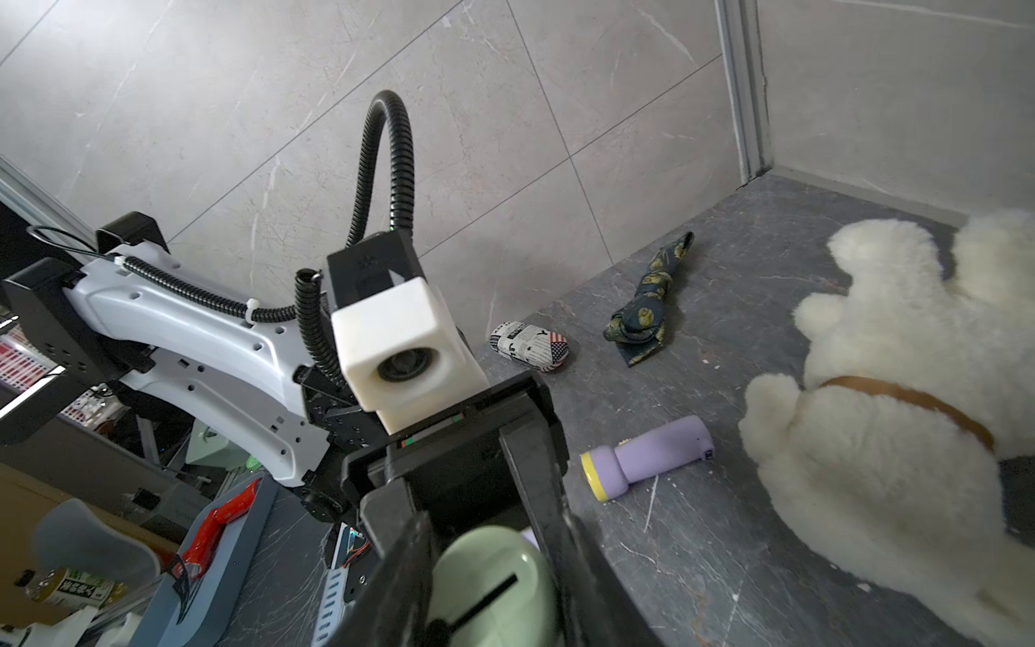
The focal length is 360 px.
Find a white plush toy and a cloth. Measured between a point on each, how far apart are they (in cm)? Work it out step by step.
White plush toy: at (878, 470), depth ≈ 20.6 cm
Cloth: at (634, 329), depth ≈ 47.4 cm
Gap across the image ≈ 8.1 cm
Depth gap = 47.4 - 20.6 = 26.8 cm
Distance = sqrt(gap across the image^2 + depth gap^2) = sqrt(8.1^2 + 26.8^2) = 28.0 cm
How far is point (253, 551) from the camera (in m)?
0.593
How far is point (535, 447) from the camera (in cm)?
14.8
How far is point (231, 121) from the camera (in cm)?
53.2
